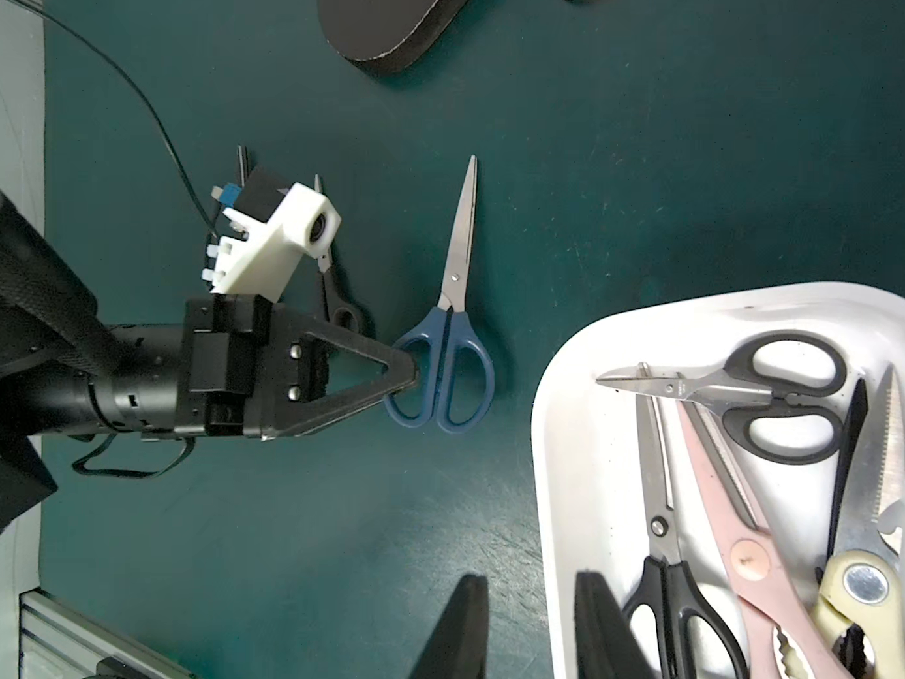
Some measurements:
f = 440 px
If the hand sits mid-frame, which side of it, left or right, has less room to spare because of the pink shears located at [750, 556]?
right
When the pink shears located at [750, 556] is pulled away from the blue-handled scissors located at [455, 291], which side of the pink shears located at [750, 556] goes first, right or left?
right
